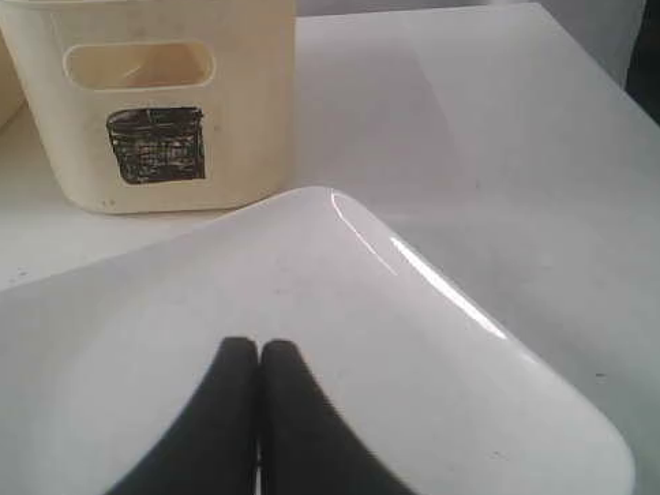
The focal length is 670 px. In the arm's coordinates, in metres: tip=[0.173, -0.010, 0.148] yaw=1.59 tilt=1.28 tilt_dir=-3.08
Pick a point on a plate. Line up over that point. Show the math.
Plate: at (94, 355)
Going straight down, the gripper lands: below the image
Error right in the image ≈ -0.093 m
Error up in the image ≈ 0.141 m
Image right, in the arm's axes = (cos(yaw), sin(yaw)) = (cos(1.59), sin(1.59)) = (-0.019, 1.000)
Image up, in the arm's axes = (-sin(yaw), cos(yaw)) = (-1.000, -0.019)
Move = error right × image right + error up × image up = -0.093 × (-0.019, 1.000) + 0.141 × (-1.000, -0.019) = (-0.139, -0.096) m
Target = tip + move = (0.173, -0.010) + (-0.139, -0.096) = (0.034, -0.106) m
Length of the move = √((-0.139)² + (-0.096)²) = 0.169 m
Already lined up (within 0.02 m)? 0.169 ≥ 0.02, so no
